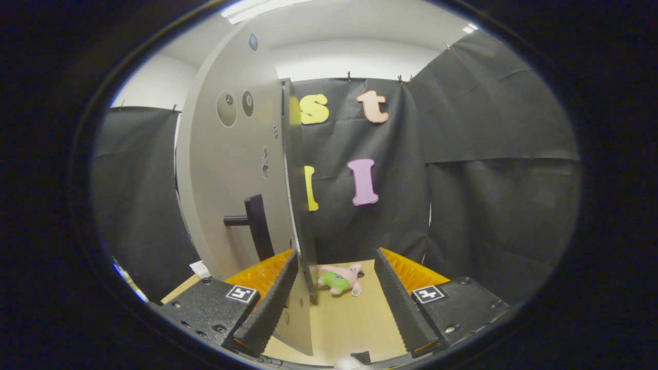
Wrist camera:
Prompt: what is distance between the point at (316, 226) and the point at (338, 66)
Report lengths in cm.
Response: 137.5 centimetres

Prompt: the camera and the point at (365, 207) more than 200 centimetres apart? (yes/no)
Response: no

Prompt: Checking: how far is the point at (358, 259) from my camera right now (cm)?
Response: 107.7 centimetres

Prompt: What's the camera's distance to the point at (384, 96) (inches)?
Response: 37.3 inches

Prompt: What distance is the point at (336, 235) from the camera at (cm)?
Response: 107.0 centimetres

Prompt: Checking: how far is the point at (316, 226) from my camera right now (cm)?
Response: 107.0 centimetres

